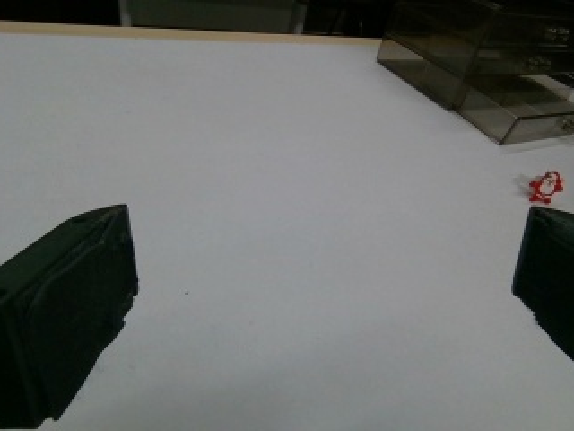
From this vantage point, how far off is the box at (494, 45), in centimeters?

38.3 cm.

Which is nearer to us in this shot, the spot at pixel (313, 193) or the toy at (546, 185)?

The spot at pixel (313, 193).

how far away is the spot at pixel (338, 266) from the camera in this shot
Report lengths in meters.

0.213 m.

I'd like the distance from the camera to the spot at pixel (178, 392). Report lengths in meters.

0.149 m.

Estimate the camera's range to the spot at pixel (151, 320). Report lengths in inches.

6.7 in.

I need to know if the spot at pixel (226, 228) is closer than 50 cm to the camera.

Yes.

